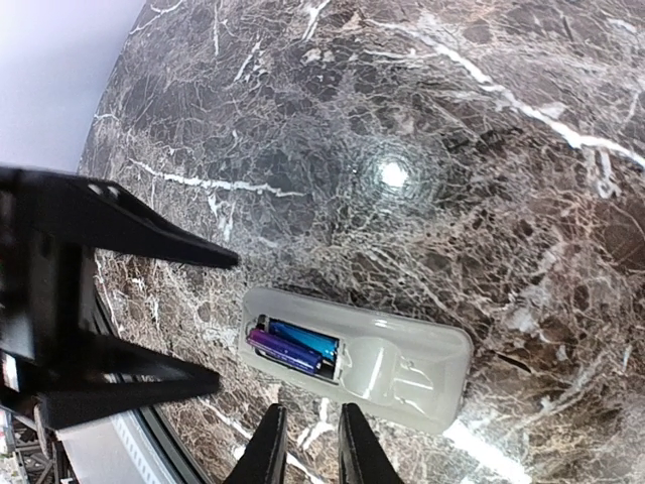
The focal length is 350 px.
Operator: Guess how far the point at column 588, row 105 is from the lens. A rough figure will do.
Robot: The estimated depth of the point at column 588, row 105 from the camera is 113 millimeters.
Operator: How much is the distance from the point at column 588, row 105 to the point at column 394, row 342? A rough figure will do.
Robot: Going straight from the point at column 588, row 105 to the point at column 394, row 342 covers 141 millimeters.
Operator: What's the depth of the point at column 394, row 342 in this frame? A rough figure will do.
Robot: The distance from the camera to the point at column 394, row 342 comes out to 141 millimeters.
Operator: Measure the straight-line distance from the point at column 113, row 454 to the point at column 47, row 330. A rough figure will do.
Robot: Going straight from the point at column 113, row 454 to the point at column 47, row 330 covers 394 millimeters.
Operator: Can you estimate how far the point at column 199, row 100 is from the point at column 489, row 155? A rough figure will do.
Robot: The straight-line distance between the point at column 489, row 155 and the point at column 199, row 100 is 254 millimeters.
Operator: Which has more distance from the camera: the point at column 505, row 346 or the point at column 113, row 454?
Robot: Comparing how far the point at column 113, row 454 and the point at column 505, row 346 are from the camera, the farther is the point at column 113, row 454.
